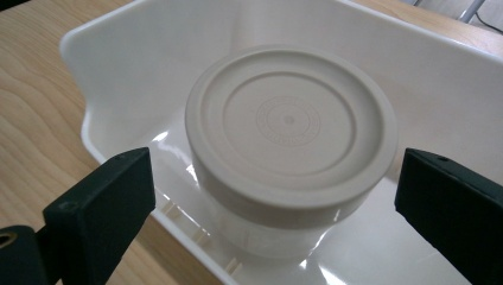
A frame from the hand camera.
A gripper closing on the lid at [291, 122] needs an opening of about 2.9 inches.
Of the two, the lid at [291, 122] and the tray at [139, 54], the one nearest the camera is the lid.
